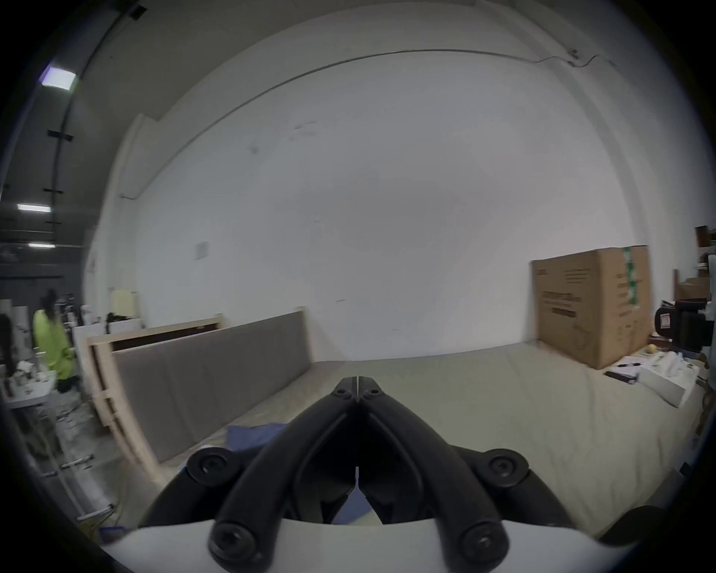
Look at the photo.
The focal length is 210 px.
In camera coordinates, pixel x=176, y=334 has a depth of 45.4 inches.
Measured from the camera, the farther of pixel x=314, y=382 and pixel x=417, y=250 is pixel x=417, y=250.
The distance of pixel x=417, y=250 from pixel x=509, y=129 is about 50.2 inches.
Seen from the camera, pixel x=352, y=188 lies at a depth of 51.7 inches.
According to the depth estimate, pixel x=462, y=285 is 46.0 inches from the camera.
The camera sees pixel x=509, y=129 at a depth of 40.6 inches.
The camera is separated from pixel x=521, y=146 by 40.1 inches.
